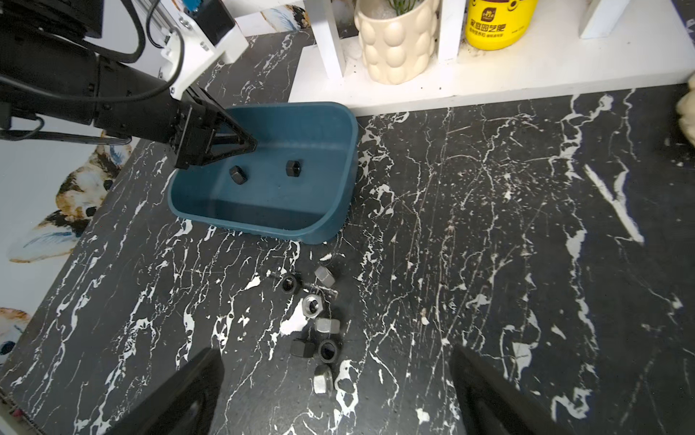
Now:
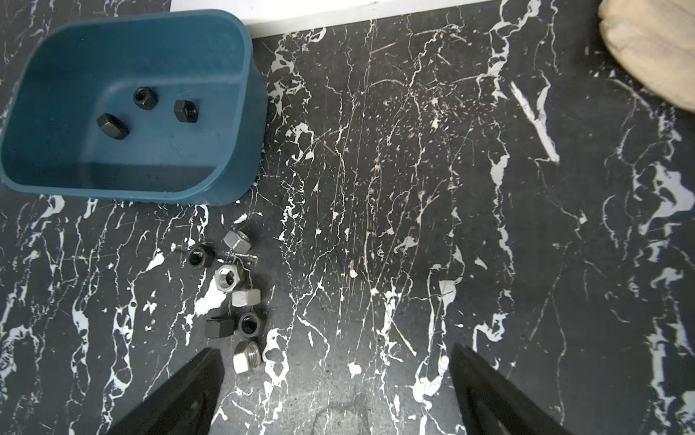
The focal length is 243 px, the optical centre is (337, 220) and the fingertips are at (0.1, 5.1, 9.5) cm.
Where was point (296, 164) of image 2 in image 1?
[377, 217]
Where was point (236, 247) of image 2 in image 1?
[324, 280]
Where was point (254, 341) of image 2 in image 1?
[330, 367]
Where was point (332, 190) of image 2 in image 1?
[408, 242]
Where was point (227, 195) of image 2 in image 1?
[320, 237]
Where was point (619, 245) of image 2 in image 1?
out of view
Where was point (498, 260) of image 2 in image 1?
[578, 332]
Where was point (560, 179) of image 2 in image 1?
[646, 260]
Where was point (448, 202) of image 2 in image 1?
[522, 267]
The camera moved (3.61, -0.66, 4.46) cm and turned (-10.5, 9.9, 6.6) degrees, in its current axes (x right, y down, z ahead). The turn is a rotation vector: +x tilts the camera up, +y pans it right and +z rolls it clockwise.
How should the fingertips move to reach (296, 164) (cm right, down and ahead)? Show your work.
Same point in image 1: (377, 217)
Lens distortion: small
Without the rotation = (377, 217) rotated by (10.5, -9.9, -6.6) degrees = (332, 170)
Disparity in x = 332 - 296 = 36 px
Pixels from centre = 332 - 337 = -5 px
Depth = (focal length * move right - pixels from centre * move ahead) / disparity = (243 * 3.61 - (-5) * 4.46) / 36 = (877.23 - (-22.3)) / 36 = 899.53 / 36 = 25.0 cm
Right of the camera ~ -4.2 cm
Down from the camera ~ -5.3 cm
From the fingertips = (right, down, depth) - fingertips = (-4.2, -5.3, 25.0) - (0.1, 5.1, 9.5) = (-4.3, -10.4, 15.5) cm
Between the fingers? no
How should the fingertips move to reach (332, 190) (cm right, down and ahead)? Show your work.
Same point in image 1: (408, 242)
Lens distortion: small
Without the rotation = (408, 242) rotated by (10.5, -9.9, -6.6) degrees = (364, 192)
Disparity in x = 364 - 332 = 32 px
Pixels from centre = 364 - 337 = 27 px
Depth = (focal length * move right - pixels from centre * move ahead) / disparity = (243 * 3.61 - 27 * 4.46) / 32 = (877.23 - 120.42) / 32 = 756.81 / 32 = 23.7 cm
Right of the camera = (x - centre x) * depth / focal length = (332 - 337) * 23.7 / 243 = -0.5 cm
Down from the camera = (y - centre y) * depth / focal length = (190 - 220) * 23.7 / 243 = -2.9 cm
From the fingertips = (right, down, depth) - fingertips = (-0.5, -2.9, 23.7) - (0.1, 5.1, 9.5) = (-0.6, -8.0, 14.2) cm
Between the fingers? no
